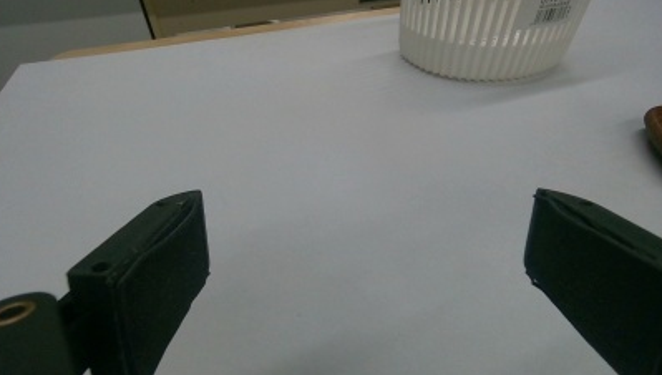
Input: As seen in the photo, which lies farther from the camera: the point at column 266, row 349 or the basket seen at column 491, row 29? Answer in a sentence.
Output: In this photo, of the point at column 266, row 349 and the basket seen at column 491, row 29, the more distant one is the basket seen at column 491, row 29.
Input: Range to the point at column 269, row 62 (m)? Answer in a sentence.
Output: From where the picture was taken, the point at column 269, row 62 is about 0.333 meters away.
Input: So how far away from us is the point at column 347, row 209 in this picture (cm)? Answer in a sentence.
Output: Relative to the camera, the point at column 347, row 209 sits at a depth of 18.6 centimeters.
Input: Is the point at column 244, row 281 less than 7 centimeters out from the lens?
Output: no
